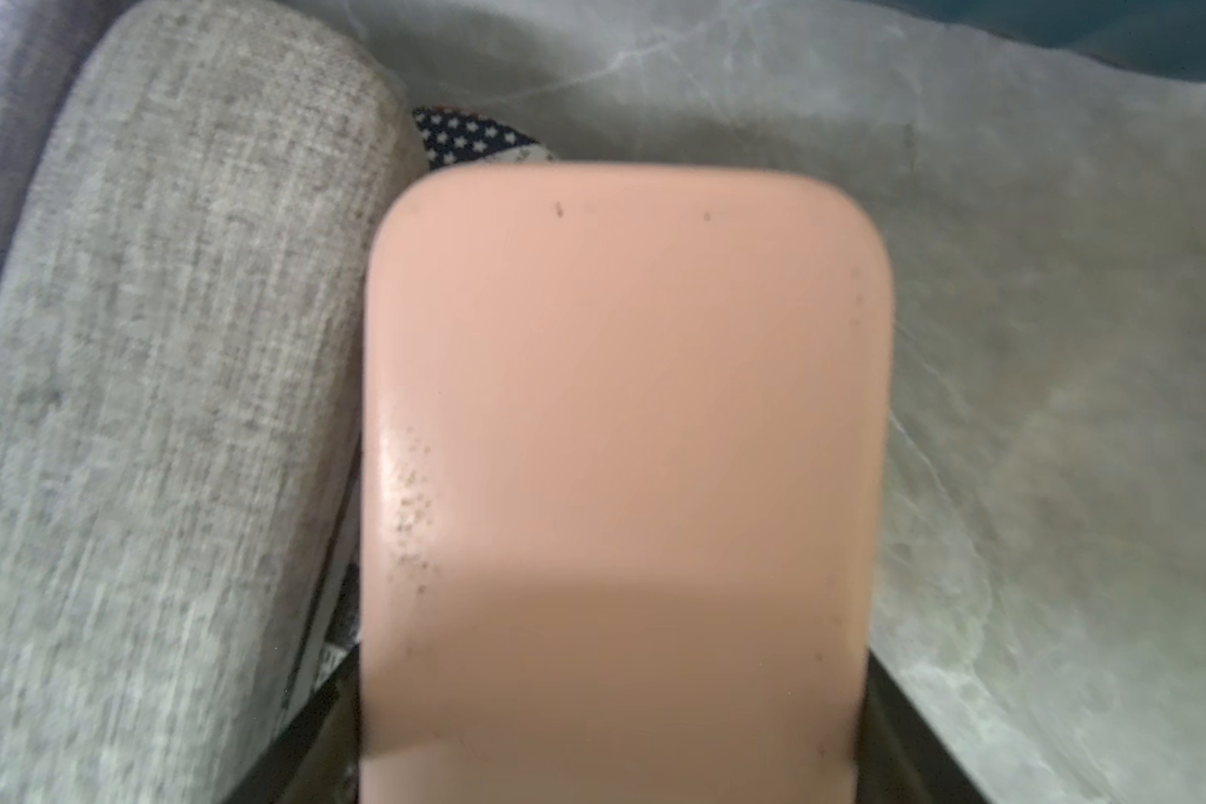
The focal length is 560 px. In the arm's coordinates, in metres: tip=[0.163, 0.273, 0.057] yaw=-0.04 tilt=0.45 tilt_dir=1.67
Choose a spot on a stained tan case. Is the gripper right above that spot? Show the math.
Stained tan case: at (629, 330)
Going straight down, the gripper lands at: (584, 558)
Error right in the picture ≈ 0.009 m
Error up in the picture ≈ 0.053 m
Picture right, in the arm's axes = (cos(yaw), sin(yaw)) = (cos(-0.04), sin(-0.04)) = (0.999, -0.040)
Picture up, in the arm's axes = (-sin(yaw), cos(yaw)) = (0.040, 0.999)
Move = error right × picture right + error up × picture up = 0.009 × (0.999, -0.040) + 0.053 × (0.040, 0.999) = (0.011, 0.053) m
Target = tip + move = (0.163, 0.273) + (0.011, 0.053) = (0.174, 0.326) m
Distance to move = √(0.011² + 0.053²) = 0.054 m
Lined up (within 0.02 m)? 0.054 ≥ 0.02, so no
